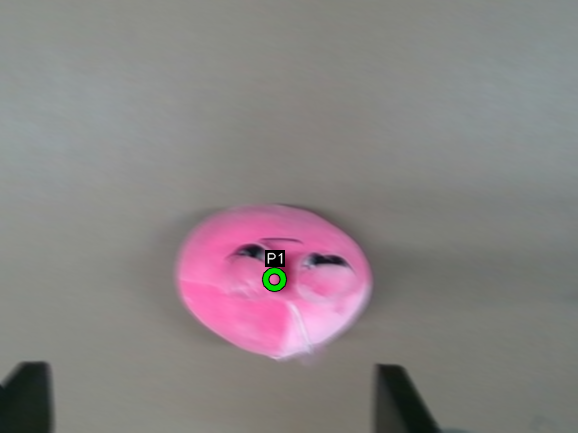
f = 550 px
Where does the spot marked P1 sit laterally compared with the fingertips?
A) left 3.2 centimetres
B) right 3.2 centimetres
B
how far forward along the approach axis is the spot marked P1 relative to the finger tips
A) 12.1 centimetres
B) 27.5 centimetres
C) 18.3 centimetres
B
